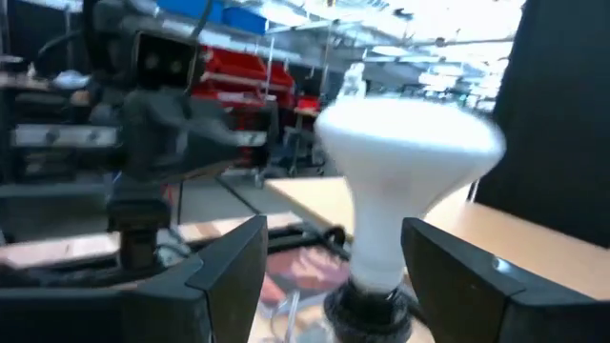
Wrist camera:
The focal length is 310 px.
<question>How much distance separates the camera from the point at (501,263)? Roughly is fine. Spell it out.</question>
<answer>Seventy millimetres.</answer>
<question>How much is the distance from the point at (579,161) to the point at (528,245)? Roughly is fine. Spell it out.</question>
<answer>Three hundred fifty-eight millimetres.</answer>
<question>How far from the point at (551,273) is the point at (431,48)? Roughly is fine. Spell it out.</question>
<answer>Four thousand eight hundred thirteen millimetres.</answer>
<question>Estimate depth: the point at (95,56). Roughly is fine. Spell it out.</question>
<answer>Two hundred sixty-five millimetres.</answer>
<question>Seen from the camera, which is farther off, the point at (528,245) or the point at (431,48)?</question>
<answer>The point at (431,48).</answer>
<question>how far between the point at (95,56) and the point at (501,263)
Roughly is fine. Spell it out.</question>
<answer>Three hundred twenty-four millimetres.</answer>
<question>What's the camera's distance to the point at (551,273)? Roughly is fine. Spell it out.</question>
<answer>Six hundred ninety-seven millimetres.</answer>
